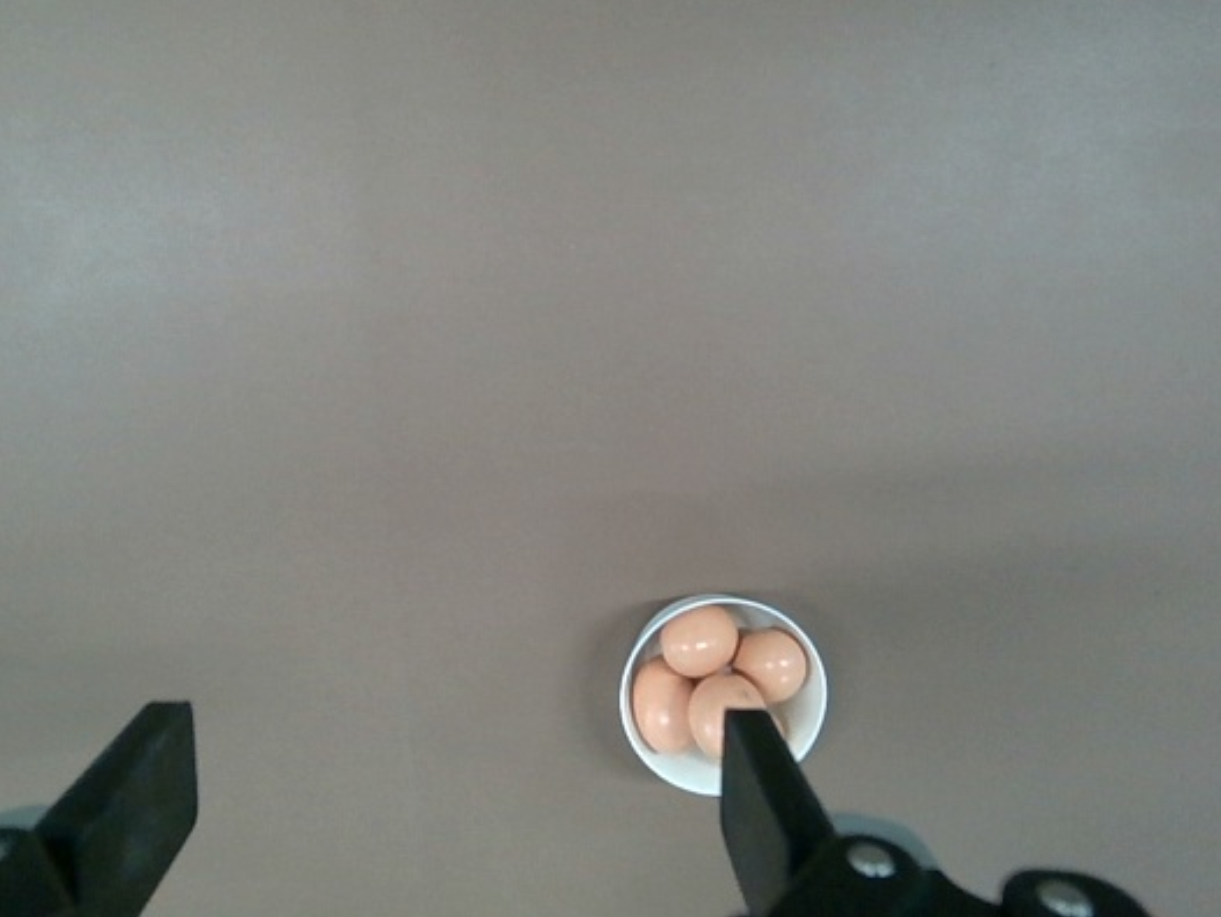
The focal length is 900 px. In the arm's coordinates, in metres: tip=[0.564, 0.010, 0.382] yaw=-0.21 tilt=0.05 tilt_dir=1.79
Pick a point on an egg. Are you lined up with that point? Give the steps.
Egg: pixel (697, 641)
Going straight down, the gripper lands at: (514, 452)
Error right in the image ≈ 0.103 m
Error up in the image ≈ -0.103 m
Image right, in the arm's axes = (cos(yaw), sin(yaw)) = (cos(-0.21), sin(-0.21)) = (0.978, -0.208)
Image up, in the arm's axes = (-sin(yaw), cos(yaw)) = (0.208, 0.978)
Move = error right × image right + error up × image up = 0.103 × (0.978, -0.208) + (-0.103) × (0.208, 0.978) = (0.079, -0.122) m
Goal = tip + move = (0.564, 0.010) + (0.079, -0.122) = (0.643, -0.112) m
Distance to move = √(0.079² + (-0.122)²) = 0.145 m
Lined up (within 0.02 m)? 0.145 ≥ 0.02, so no
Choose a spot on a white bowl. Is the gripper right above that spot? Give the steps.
White bowl: pixel (688, 769)
Going straight down, the gripper lands at: (514, 452)
Error right in the image ≈ 0.098 m
Error up in the image ≈ -0.182 m
Image right, in the arm's axes = (cos(yaw), sin(yaw)) = (cos(-0.21), sin(-0.21)) = (0.978, -0.208)
Image up, in the arm's axes = (-sin(yaw), cos(yaw)) = (0.208, 0.978)
Move = error right × image right + error up × image up = 0.098 × (0.978, -0.208) + (-0.182) × (0.208, 0.978) = (0.058, -0.198) m
Goal = tip + move = (0.564, 0.010) + (0.058, -0.198) = (0.622, -0.188) m
Distance to move = √(0.058² + (-0.198)²) = 0.206 m
Lined up (within 0.02 m)? 0.206 ≥ 0.02, so no
